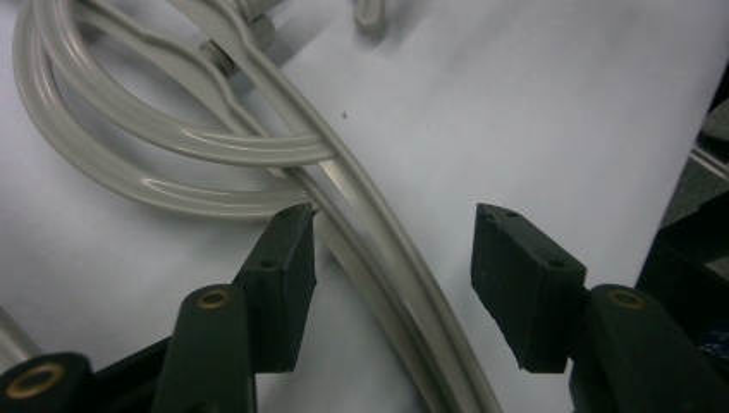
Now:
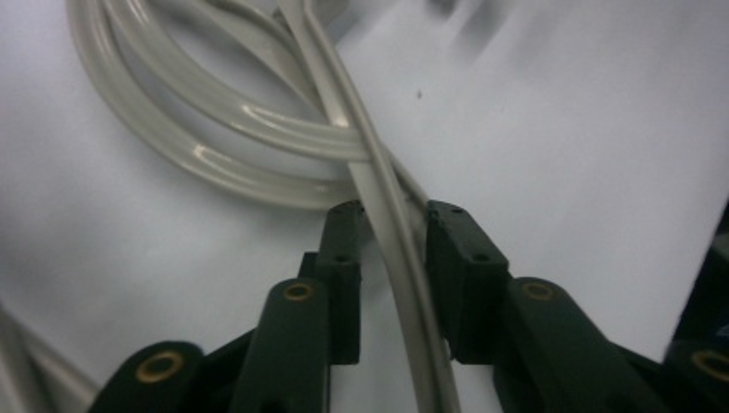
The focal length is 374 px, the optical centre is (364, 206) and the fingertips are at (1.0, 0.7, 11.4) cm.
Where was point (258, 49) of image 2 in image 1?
[186, 79]
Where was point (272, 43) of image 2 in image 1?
[198, 74]
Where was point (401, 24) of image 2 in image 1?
[327, 52]
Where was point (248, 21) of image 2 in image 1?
[176, 55]
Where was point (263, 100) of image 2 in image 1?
[201, 124]
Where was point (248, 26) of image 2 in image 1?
[176, 60]
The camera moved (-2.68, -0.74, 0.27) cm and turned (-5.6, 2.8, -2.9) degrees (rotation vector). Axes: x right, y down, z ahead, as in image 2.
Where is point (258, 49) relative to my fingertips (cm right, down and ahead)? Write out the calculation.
Same point in image 1: (186, 79)
Lens distortion: small
With the camera's turn undone = (186, 79) rotated by (5.6, -2.8, 2.9) degrees = (163, 23)
Shift in x = 163 - 258 = -95 px
Pixels from centre = 163 - 364 = -201 px
Depth = (focal length · move right - pixels from centre · move ahead) / shift = (374 · (-2.68) - (-201) · 0.27) / (-95) = (-1002.32 - (-54.27)) / (-95) = -948.05 / (-95) = 10.0 cm
Right of the camera = (x - centre x) · depth / focal length = (258 - 364) · 10.0 / 374 = -2.8 cm
Down from the camera = (y - centre y) · depth / focal length = (49 - 206) · 10.0 / 374 = -4.2 cm
Offset = (right, down, depth) - fingertips = (-2.8, -4.2, 10.0) - (1.0, 0.7, 11.4) = (-3.8, -4.9, -1.4) cm
If I closed now, would that point be between the fingertips? no
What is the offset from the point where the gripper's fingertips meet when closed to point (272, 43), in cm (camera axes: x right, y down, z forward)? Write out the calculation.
Same point in image 1: (198, 74)
Lens distortion: small
With the camera's turn undone = (198, 74) rotated by (5.6, -2.8, 2.9) degrees = (176, 18)
Shift in x = 176 - 272 = -96 px
Pixels from centre = 176 - 364 = -188 px
Depth = (focal length · move right - pixels from centre · move ahead) / shift = (374 · (-2.68) - (-188) · 0.27) / (-96) = (-1002.32 - (-50.76)) / (-96) = -951.56 / (-96) = 9.9 cm
Right of the camera = (x - centre x) · depth / focal length = (272 - 364) · 9.9 / 374 = -2.4 cm
Down from the camera = (y - centre y) · depth / focal length = (43 - 206) · 9.9 / 374 = -4.3 cm
Offset = (right, down, depth) - fingertips = (-2.4, -4.3, 9.9) - (1.0, 0.7, 11.4) = (-3.4, -5.0, -1.5) cm
If I closed now, would that point be between the fingertips? no
